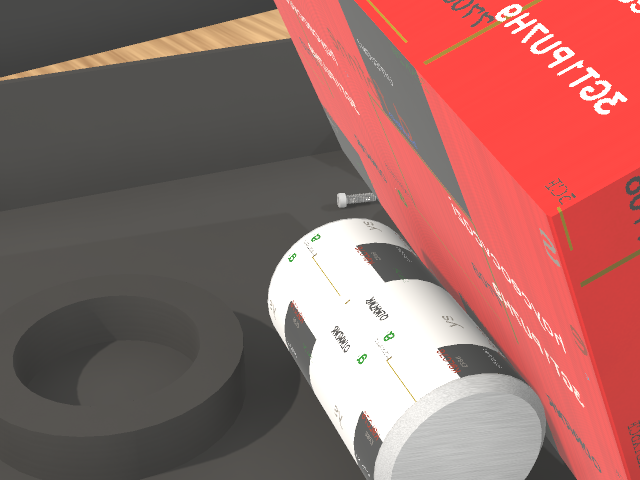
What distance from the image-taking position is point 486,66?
289mm

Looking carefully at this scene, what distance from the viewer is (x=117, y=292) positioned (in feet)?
1.65

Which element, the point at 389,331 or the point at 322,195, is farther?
the point at 322,195

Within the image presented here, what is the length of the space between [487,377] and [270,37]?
0.51 m

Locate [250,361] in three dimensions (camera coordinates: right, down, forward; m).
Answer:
(-0.030, 0.053, 0.498)

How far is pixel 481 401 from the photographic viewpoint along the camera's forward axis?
1.252ft

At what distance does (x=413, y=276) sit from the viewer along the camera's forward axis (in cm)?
43.7

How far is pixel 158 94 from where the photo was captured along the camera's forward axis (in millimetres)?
616

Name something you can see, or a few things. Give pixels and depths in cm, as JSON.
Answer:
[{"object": "can", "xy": [401, 361], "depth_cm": 39.4}]

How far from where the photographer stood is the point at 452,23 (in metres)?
0.31

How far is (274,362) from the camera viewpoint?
0.50 m

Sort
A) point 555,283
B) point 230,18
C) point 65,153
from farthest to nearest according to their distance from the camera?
point 230,18 > point 65,153 > point 555,283

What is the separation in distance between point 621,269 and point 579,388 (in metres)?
0.06

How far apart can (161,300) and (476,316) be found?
14.1 cm

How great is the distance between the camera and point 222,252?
1.893 feet

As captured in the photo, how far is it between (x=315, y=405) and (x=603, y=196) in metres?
0.24

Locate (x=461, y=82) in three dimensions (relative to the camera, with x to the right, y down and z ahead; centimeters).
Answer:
(3.6, -4.0, 28.8)

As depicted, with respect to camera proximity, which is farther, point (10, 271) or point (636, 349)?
point (10, 271)
